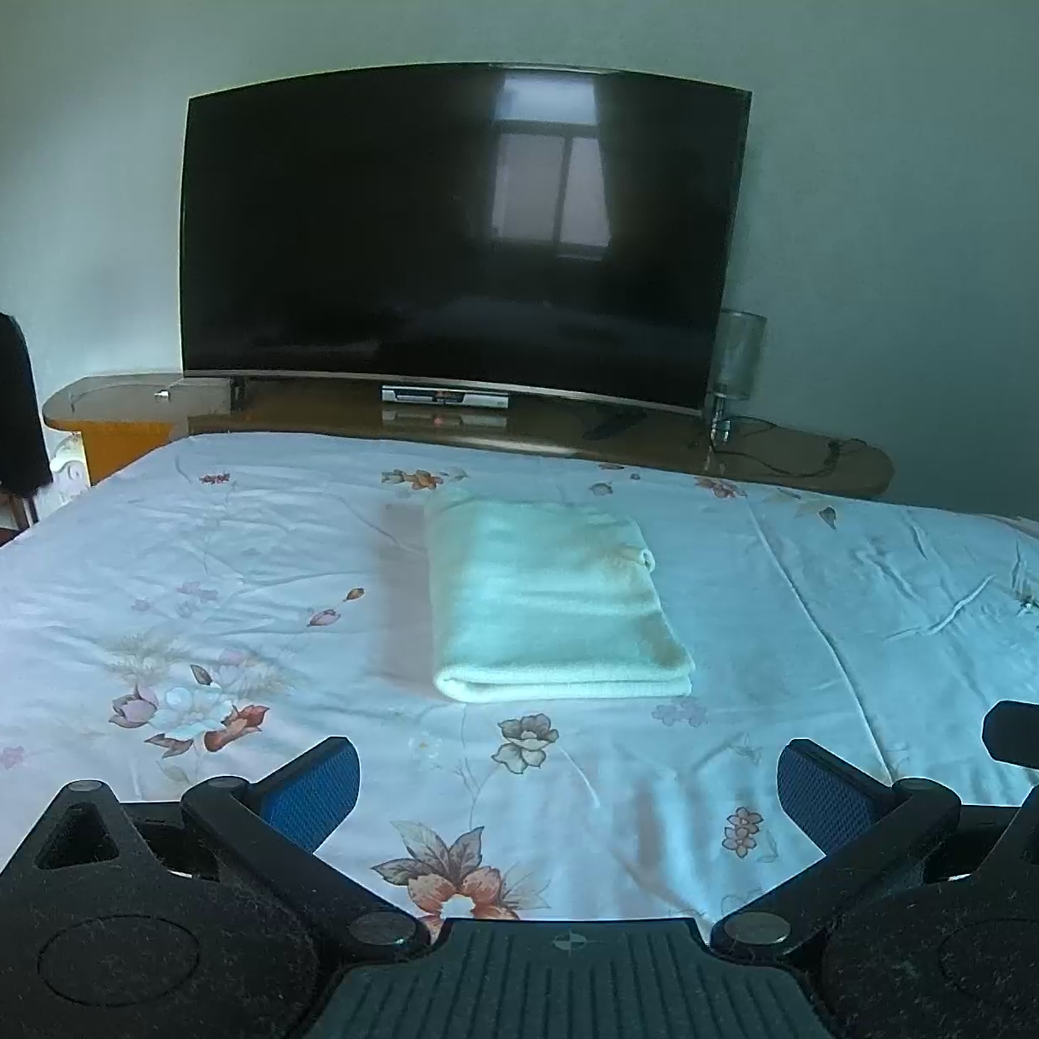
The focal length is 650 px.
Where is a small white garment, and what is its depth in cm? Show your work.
Position in the image: (544, 595)
Endpoints: (431, 600), (656, 594)
Apparent size = √((656 − 431)² + (600 − 594)²) = 225 px
Physical size ≈ 17.7 cm
Depth = focal length × physical size ÷ apparent size = 650 × 17.7 ÷ 225 = 51.1 cm
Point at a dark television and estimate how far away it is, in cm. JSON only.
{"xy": [440, 225], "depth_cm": 107.8}
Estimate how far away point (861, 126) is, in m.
1.08
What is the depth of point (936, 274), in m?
1.24
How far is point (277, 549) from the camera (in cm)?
56.3
